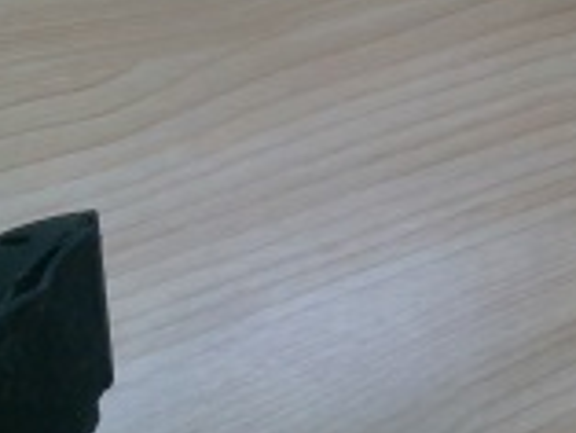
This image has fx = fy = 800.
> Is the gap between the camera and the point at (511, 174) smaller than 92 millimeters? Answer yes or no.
No
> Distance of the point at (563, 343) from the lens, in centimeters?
Looking through the camera, the point at (563, 343) is about 16.0 centimeters away.
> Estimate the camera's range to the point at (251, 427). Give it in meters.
Looking through the camera, the point at (251, 427) is about 0.148 meters away.
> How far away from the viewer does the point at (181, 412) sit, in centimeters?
From where the picture was taken, the point at (181, 412) is about 14.9 centimeters away.
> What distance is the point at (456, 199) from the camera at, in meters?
The estimated depth of the point at (456, 199) from the camera is 0.181 meters.
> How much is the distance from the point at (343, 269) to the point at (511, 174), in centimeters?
The estimated distance from the point at (511, 174) to the point at (343, 269) is 5.0 centimeters.
